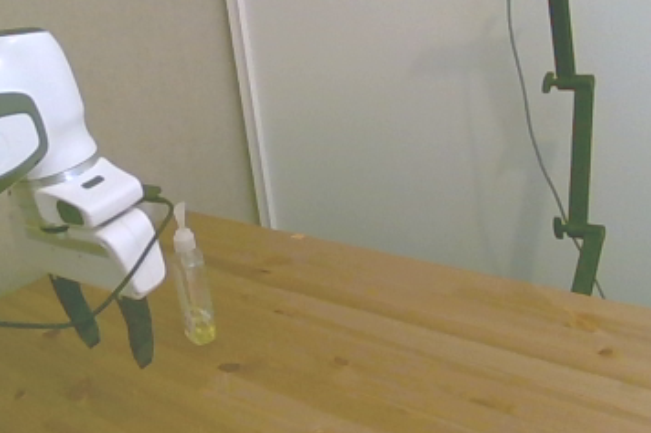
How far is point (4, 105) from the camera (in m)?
0.586
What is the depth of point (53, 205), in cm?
65.4
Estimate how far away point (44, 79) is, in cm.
63.7
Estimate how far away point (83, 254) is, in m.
0.694
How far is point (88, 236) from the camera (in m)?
0.679
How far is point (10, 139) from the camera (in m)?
0.589
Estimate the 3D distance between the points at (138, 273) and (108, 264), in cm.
3.7
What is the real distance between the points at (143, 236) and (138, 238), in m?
0.006
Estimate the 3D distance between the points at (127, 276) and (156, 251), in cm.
3.4
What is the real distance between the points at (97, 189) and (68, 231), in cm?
7.7
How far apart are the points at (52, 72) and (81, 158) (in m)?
0.083
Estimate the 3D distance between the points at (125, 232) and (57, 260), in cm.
12.7
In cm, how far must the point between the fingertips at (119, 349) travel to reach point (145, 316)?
7.4
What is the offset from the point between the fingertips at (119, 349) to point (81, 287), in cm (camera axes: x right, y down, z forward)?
-4.3, -6.4, 0.8
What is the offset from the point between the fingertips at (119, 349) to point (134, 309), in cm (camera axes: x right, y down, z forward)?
2.8, -5.7, -6.0
